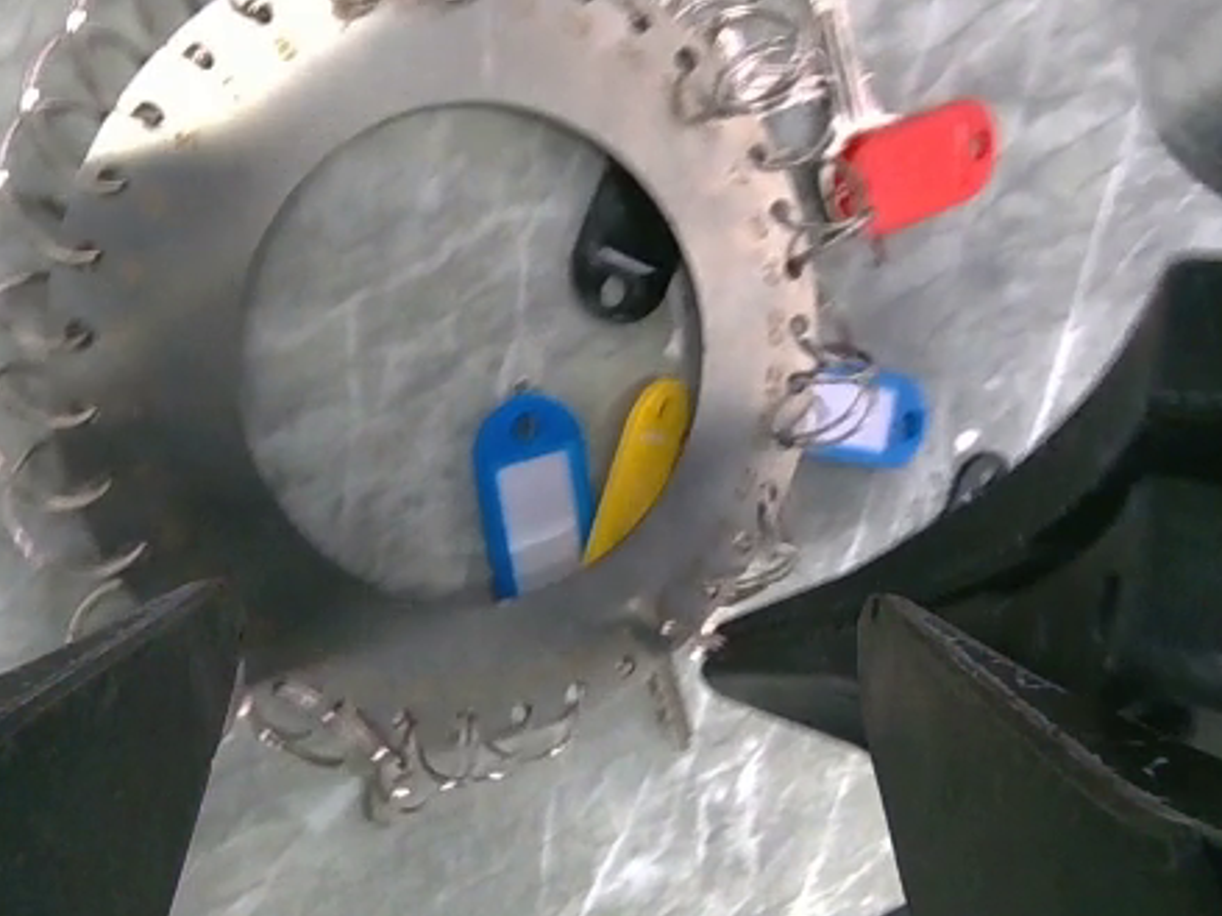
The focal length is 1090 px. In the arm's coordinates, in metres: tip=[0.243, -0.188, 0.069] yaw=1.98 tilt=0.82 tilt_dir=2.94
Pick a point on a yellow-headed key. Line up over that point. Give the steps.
Yellow-headed key: at (655, 430)
Where the gripper would land: (388, 510)
Offset right in the picture ~ 0.054 m
Offset up in the picture ~ 0.011 m
Picture right, in the arm's axes = (cos(yaw), sin(yaw)) = (cos(1.98), sin(1.98)) = (-0.398, 0.917)
Picture up, in the arm's axes = (-sin(yaw), cos(yaw)) = (-0.917, -0.398)
Move = offset right * picture right + offset up * picture up = 0.054 * (-0.398, 0.917) + 0.011 * (-0.917, -0.398) = (-0.032, 0.045) m
New position = tip + move = (0.243, -0.188) + (-0.032, 0.045) = (0.211, -0.143) m
Distance to move = sqrt((-0.032)**2 + 0.045**2) = 0.055 m
Lined up to begin with (within 0.02 m)? 0.055 >= 0.02, so no
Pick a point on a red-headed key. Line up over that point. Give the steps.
Red-headed key: at (919, 165)
Where the gripper would land: (388, 510)
Offset right in the picture ~ 0.120 m
Offset up in the picture ~ 0.063 m
Picture right, in the arm's axes = (cos(yaw), sin(yaw)) = (cos(1.98), sin(1.98)) = (-0.398, 0.917)
Picture up, in the arm's axes = (-sin(yaw), cos(yaw)) = (-0.917, -0.398)
Move = offset right * picture right + offset up * picture up = 0.120 * (-0.398, 0.917) + 0.063 * (-0.917, -0.398) = (-0.106, 0.085) m
New position = tip + move = (0.243, -0.188) + (-0.106, 0.085) = (0.137, -0.103) m
Distance to move = sqrt((-0.106)**2 + 0.085**2) = 0.136 m
Lined up to begin with (within 0.02 m)? 0.136 >= 0.02, so no
